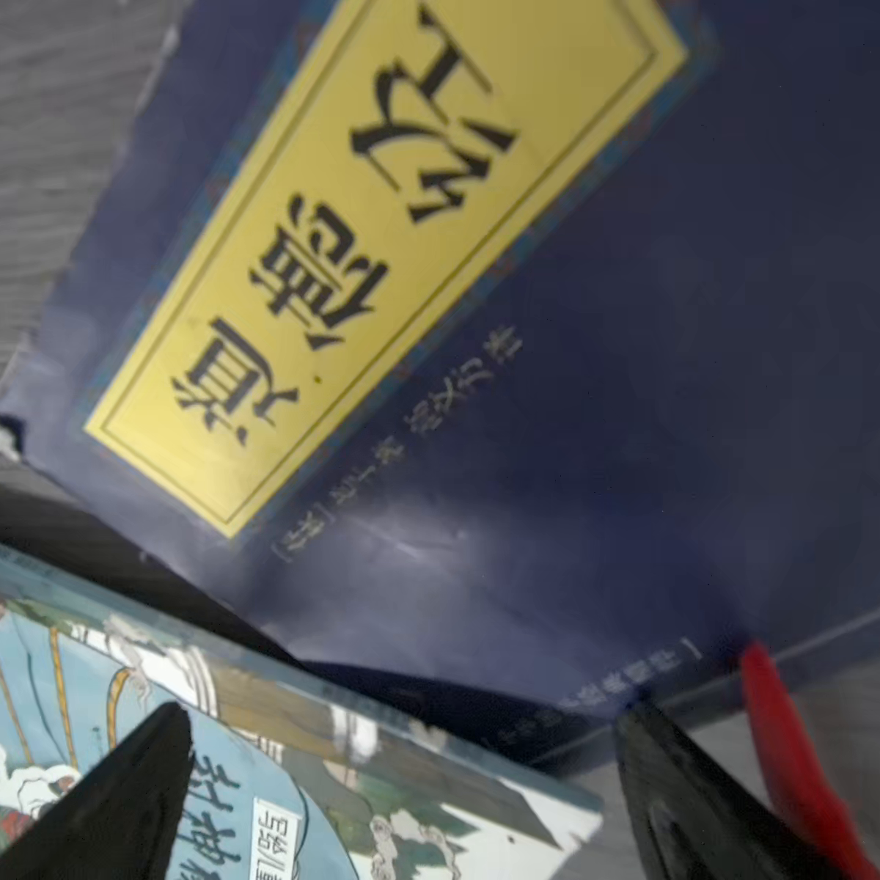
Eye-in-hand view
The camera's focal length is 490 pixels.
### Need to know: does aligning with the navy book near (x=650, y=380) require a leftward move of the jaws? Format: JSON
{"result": false}

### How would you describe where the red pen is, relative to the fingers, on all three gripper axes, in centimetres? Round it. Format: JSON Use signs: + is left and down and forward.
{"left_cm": -5, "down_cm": -1, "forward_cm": -1}

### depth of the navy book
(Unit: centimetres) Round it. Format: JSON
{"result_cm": 7}

